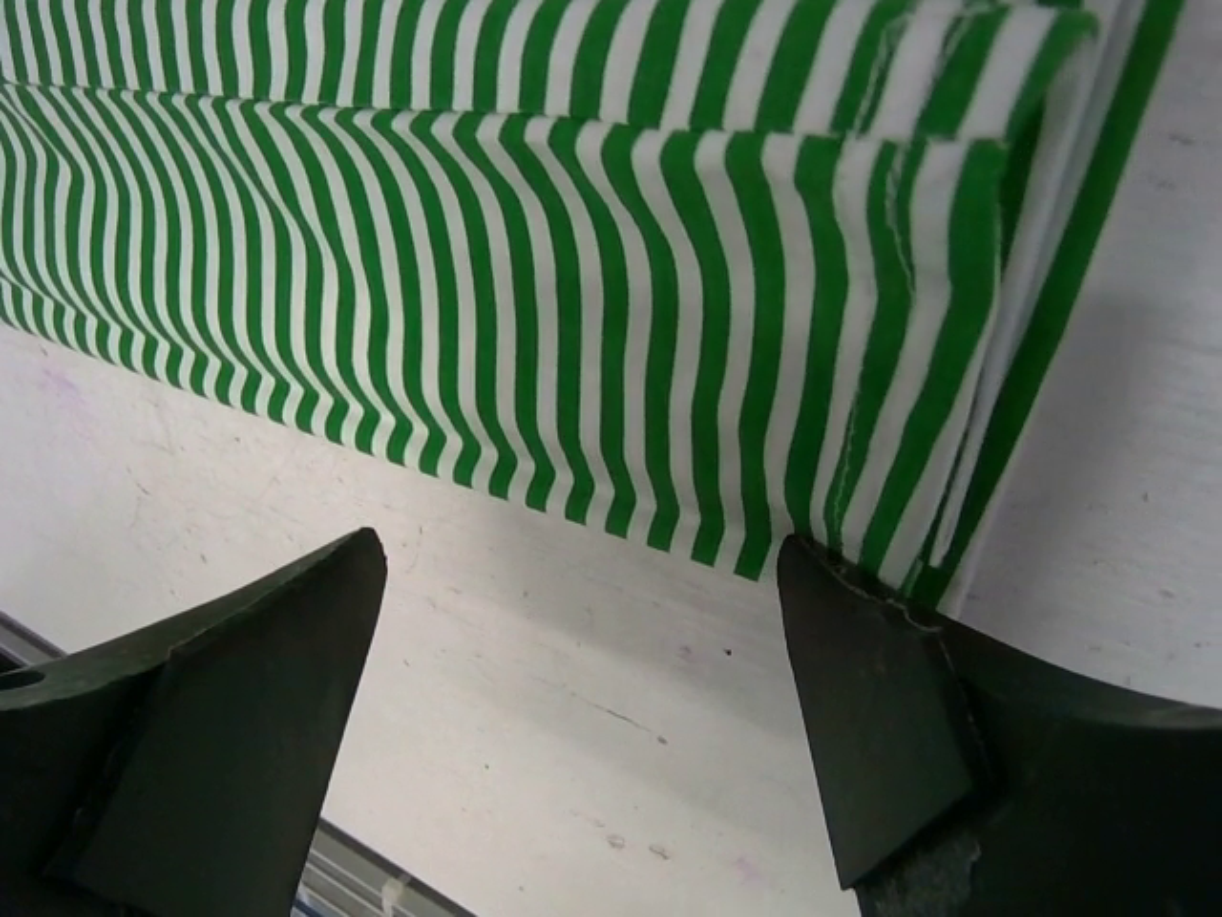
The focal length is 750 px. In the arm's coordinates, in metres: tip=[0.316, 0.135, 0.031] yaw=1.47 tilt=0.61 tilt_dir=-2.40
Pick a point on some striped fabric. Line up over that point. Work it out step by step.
Striped fabric: at (638, 268)
Spot straight below the gripper: (621, 512)
Error right in the picture ≈ 0.005 m
Error up in the picture ≈ 0.055 m
Picture right, in the arm's axes = (cos(yaw), sin(yaw)) = (cos(1.47), sin(1.47)) = (0.101, 0.995)
Picture up, in the arm's axes = (-sin(yaw), cos(yaw)) = (-0.995, 0.101)
Move = error right × picture right + error up × picture up = 0.005 × (0.101, 0.995) + 0.055 × (-0.995, 0.101) = (-0.054, 0.011) m
Target = tip + move = (0.316, 0.135) + (-0.054, 0.011) = (0.262, 0.146) m
Distance to move = √((-0.054)² + 0.011²) = 0.055 m
Lined up to begin with (within 0.02 m)? 0.055 ≥ 0.02, so no
